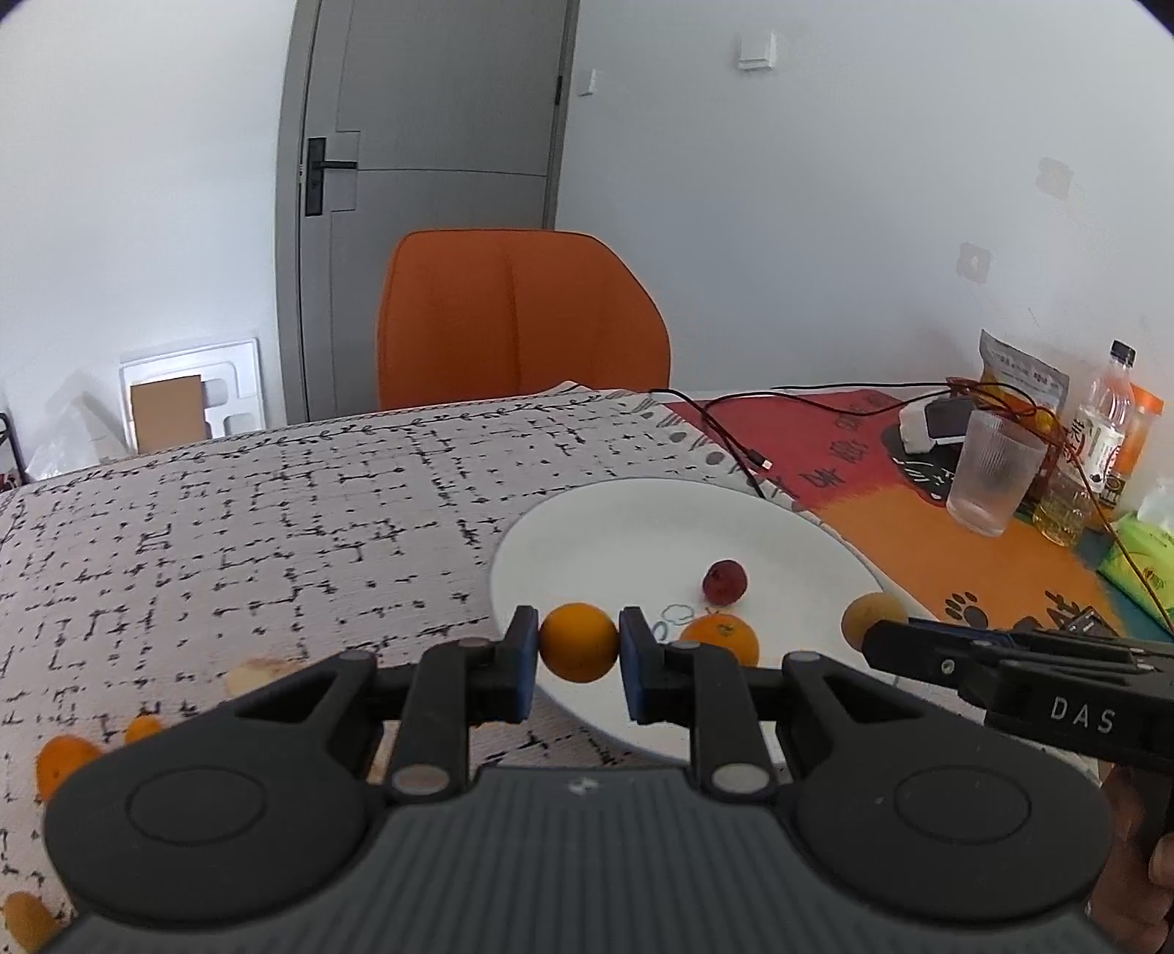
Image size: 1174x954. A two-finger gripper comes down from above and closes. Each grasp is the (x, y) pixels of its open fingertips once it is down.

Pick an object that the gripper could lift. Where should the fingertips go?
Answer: [[682, 592], [763, 597]]

